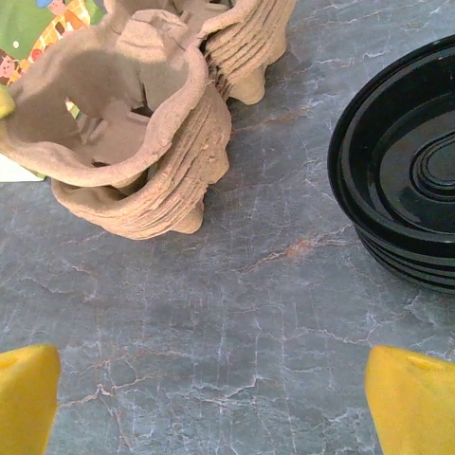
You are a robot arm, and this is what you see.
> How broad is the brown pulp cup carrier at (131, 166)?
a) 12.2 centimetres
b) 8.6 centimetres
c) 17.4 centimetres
a
